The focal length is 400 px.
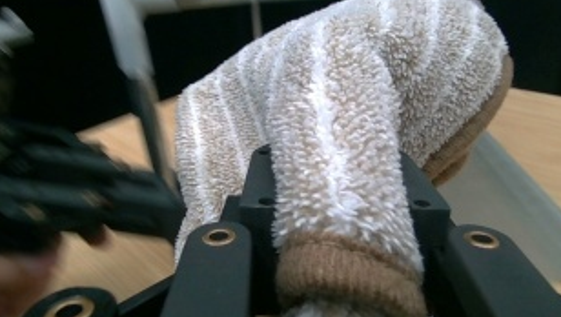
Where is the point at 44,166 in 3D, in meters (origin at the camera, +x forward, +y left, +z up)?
(0.202, 0.118, -0.004)

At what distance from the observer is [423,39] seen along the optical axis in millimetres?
102

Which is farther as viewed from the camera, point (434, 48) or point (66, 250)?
point (66, 250)

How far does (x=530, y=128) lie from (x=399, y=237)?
0.455 meters

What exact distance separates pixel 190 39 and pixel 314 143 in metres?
1.397

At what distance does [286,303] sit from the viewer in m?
0.069

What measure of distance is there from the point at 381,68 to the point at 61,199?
0.149 metres

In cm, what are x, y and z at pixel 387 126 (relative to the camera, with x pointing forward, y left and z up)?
(8.6, -2.3, 0.7)

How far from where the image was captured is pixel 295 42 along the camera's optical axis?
0.105m

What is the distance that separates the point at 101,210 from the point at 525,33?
1701 mm

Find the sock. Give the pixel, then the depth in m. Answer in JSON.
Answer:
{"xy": [346, 108], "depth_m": 0.086}

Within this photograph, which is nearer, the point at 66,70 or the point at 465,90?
the point at 465,90

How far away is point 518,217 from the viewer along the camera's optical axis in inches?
12.18

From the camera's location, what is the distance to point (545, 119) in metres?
0.455

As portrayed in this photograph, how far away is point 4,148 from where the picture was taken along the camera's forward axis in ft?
0.648

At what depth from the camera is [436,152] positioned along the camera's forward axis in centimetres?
11.6

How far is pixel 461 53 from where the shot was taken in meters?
0.104

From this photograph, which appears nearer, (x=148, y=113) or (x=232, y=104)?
(x=232, y=104)
